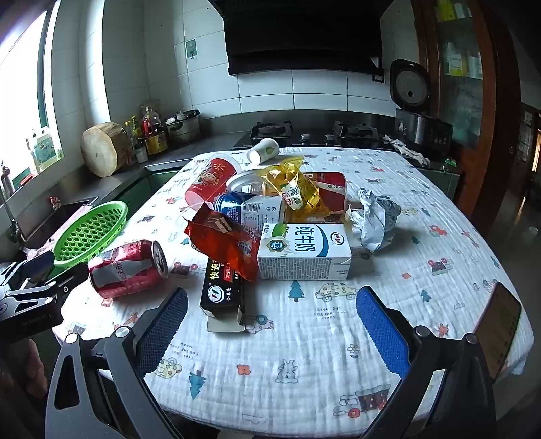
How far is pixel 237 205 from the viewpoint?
11.66 inches

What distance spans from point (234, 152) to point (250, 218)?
54.0 cm

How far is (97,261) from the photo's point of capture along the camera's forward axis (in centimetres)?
20.7

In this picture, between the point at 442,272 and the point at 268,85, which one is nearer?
the point at 442,272

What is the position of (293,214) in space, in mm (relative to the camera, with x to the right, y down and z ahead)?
(32, -21, 287)

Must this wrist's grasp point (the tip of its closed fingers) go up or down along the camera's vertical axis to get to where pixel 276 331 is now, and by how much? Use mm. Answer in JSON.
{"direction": "down", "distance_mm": 69}

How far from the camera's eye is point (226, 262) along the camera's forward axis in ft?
0.777

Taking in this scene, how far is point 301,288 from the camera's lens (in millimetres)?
240

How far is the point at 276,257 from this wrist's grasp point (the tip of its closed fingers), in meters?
0.099

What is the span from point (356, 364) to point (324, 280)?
0.112 meters

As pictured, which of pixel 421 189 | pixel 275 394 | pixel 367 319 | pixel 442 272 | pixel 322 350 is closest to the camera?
pixel 367 319

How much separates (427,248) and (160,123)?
125.4 centimetres

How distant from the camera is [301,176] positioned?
283mm

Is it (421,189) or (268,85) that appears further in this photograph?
(268,85)

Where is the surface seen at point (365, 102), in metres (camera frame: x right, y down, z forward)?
(0.583, -0.778, 1.000)

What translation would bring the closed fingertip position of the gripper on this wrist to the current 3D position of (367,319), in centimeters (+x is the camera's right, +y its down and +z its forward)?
(5.0, 1.0, -3.6)

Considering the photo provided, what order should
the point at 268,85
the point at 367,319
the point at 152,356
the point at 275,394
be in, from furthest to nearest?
the point at 268,85 > the point at 275,394 > the point at 367,319 > the point at 152,356

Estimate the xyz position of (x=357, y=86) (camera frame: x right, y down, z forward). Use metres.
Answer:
(0.525, -0.861, 0.945)

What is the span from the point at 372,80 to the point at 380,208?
119.4cm

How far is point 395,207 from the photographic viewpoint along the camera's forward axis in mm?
261

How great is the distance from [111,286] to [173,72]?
1.416 metres

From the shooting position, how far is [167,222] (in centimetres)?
38.7

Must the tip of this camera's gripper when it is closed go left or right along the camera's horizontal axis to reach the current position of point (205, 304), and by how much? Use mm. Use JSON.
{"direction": "left", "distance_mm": 70}

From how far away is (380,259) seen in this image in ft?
0.858

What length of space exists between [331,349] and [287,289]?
0.299 ft

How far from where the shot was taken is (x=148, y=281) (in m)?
0.227
